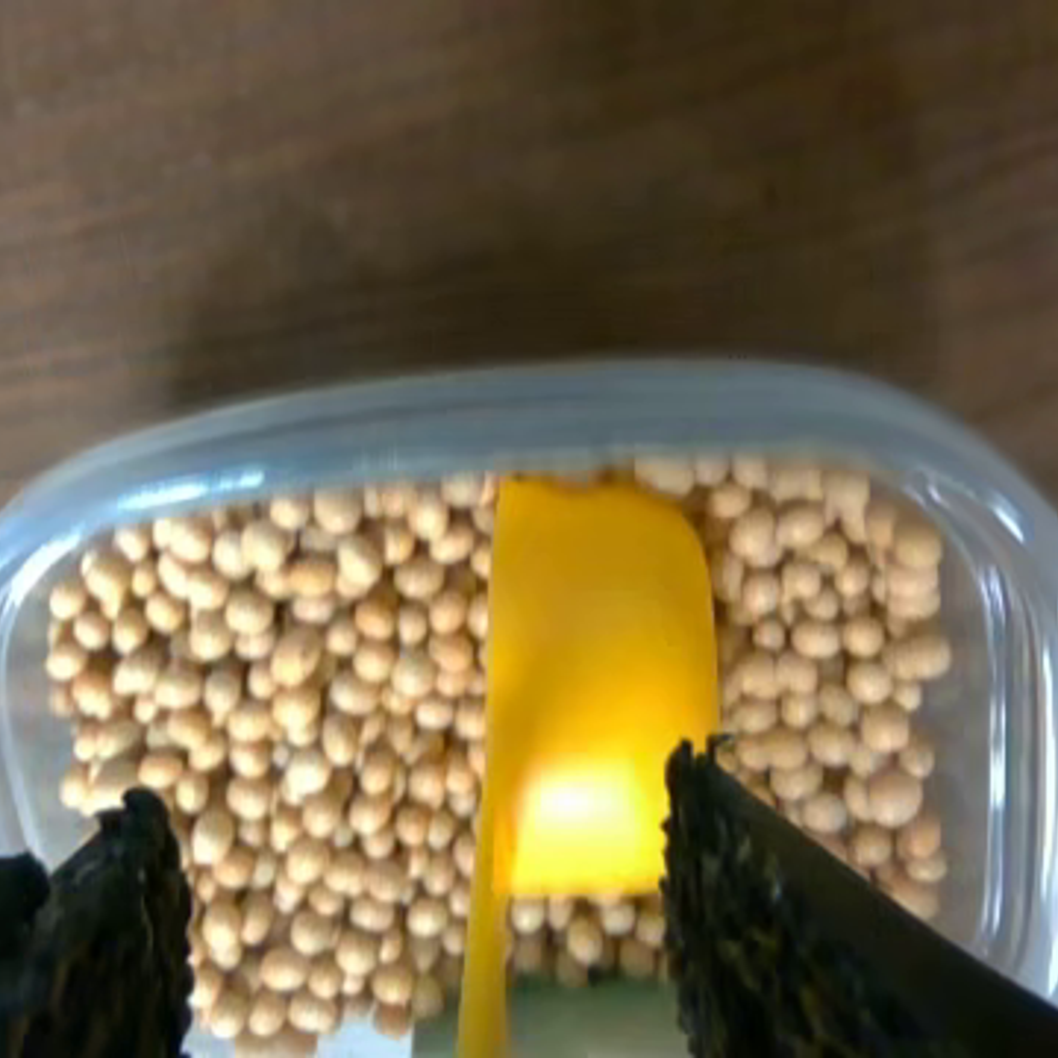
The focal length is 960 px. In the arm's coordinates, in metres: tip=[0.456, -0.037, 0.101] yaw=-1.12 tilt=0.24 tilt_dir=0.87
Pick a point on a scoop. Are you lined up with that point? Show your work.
Scoop: at (598, 686)
Going straight down, the gripper lands at: (425, 682)
Gap right in the image ≈ 0.025 m
Gap up in the image ≈ 0.004 m
Image right, in the arm's axes = (cos(yaw), sin(yaw)) = (cos(-1.12), sin(-1.12)) = (0.436, -0.900)
Image up, in the arm's axes = (-sin(yaw), cos(yaw)) = (0.900, 0.436)
Move = gap right * image right + gap up * image up = 0.025 * (0.436, -0.900) + 0.004 * (0.900, 0.436) = (0.015, -0.021) m
Target = tip + move = (0.456, -0.037) + (0.015, -0.021) = (0.471, -0.058) m
Length of the move = sqrt(0.015^2 + (-0.021)^2) = 0.026 m
Lined up (within 0.02 m)? 0.026 >= 0.02, so no
